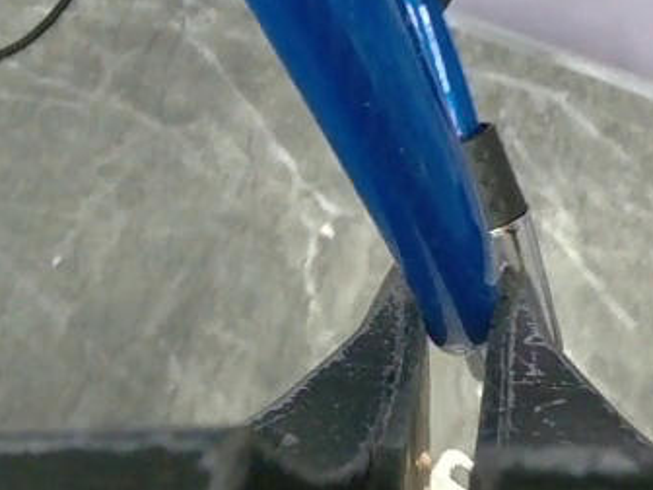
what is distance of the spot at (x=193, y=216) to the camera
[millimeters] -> The camera is 474 mm from the spot at (x=193, y=216).
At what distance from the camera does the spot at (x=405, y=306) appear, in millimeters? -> It's about 117 mm away.
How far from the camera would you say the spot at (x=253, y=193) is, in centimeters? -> 48.5 cm.
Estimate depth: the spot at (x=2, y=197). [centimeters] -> Its depth is about 47.2 cm.
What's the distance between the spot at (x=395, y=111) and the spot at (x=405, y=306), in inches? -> Looks like 1.5 in.
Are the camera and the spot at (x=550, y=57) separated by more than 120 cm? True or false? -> false
